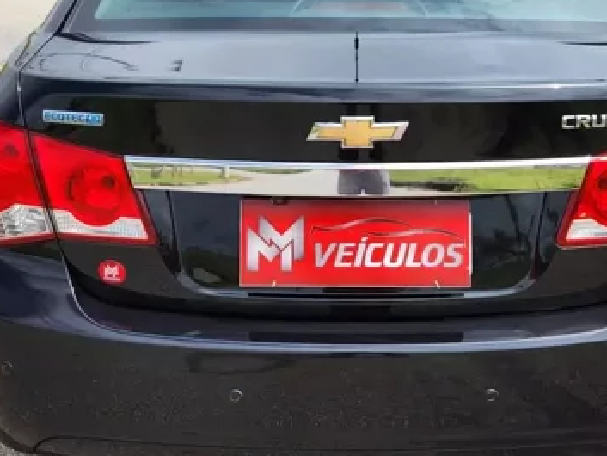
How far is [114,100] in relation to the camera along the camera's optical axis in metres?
1.70

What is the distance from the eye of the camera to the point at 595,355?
5.65 feet

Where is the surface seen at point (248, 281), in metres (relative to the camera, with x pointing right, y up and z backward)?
(-0.10, -0.10, -1.76)

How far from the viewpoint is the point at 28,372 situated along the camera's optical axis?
185cm

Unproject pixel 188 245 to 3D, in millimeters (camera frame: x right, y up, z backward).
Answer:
(-208, -30, -1754)

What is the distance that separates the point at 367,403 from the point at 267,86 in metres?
0.60

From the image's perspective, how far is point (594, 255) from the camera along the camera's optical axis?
1.74m

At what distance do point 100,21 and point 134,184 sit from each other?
56cm

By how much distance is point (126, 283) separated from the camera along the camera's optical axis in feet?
5.92

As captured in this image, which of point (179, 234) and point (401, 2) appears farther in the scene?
point (401, 2)

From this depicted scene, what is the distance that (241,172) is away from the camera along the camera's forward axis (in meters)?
1.68

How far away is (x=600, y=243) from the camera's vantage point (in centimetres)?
173

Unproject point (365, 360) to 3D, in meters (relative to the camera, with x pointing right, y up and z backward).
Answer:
(0.11, -0.24, -1.73)

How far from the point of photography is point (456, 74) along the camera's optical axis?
170 centimetres

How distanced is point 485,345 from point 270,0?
0.99 meters

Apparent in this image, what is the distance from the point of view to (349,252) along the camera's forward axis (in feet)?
5.67

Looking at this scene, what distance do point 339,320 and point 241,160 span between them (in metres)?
0.35

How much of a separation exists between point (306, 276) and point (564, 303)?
49 centimetres

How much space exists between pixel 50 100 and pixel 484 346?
2.97ft

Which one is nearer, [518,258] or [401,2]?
[518,258]
